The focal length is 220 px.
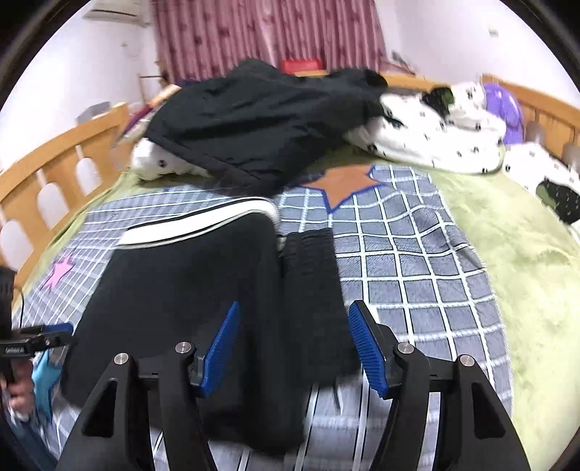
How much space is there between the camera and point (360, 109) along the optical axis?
1.308 ft

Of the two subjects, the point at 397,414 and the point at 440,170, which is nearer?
the point at 397,414

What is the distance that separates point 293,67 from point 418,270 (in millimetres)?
2103

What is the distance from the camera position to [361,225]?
1.048 feet

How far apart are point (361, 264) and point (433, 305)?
10.1 cm

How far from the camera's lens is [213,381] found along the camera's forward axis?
0.067 metres

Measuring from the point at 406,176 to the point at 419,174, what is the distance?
35 millimetres

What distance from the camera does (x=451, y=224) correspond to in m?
0.256

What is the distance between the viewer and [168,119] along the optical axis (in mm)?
425

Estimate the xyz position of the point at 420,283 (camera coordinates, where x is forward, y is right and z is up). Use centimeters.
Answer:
(22.3, 14.3, -4.1)

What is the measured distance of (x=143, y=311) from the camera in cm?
20.6

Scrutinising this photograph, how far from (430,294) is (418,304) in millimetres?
21

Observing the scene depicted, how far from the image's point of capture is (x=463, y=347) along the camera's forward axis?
0.498ft

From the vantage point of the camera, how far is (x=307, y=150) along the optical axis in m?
0.387

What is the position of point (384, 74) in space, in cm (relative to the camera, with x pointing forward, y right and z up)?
(69.3, 39.0, 75.1)

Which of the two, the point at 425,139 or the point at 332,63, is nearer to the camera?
the point at 425,139

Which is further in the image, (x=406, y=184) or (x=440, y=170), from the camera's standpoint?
(x=440, y=170)
